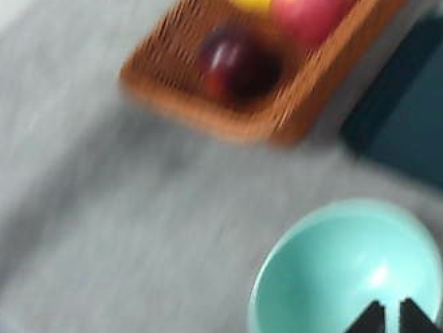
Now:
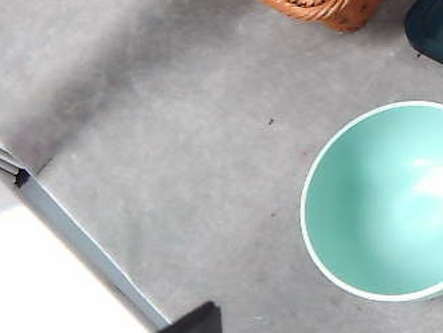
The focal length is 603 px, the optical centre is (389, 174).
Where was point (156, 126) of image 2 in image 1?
[106, 249]
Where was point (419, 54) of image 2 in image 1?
[355, 160]
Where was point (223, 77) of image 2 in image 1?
[172, 195]
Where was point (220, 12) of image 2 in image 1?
[168, 136]
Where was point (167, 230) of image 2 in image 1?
out of view
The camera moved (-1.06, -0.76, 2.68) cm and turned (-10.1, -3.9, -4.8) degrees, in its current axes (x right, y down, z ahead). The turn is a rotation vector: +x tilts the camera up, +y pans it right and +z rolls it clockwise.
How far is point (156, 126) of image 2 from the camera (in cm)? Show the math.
In image 1: (106, 249)
Lens distortion: small
Corrected for the turn = (106, 249) rotated by (10.1, 3.9, 4.8) degrees = (155, 120)
Disparity in y = 120 - 126 = -6 px, too small to triangulate
Depth ≈ 49.2 cm
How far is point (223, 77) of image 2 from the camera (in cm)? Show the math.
In image 1: (172, 195)
Lens distortion: small
Corrected for the turn = (172, 195) rotated by (10.1, 3.9, 4.8) degrees = (219, 72)
Disparity in y = 72 - 77 = -5 px, too small to triangulate
Depth ≈ 49.2 cm
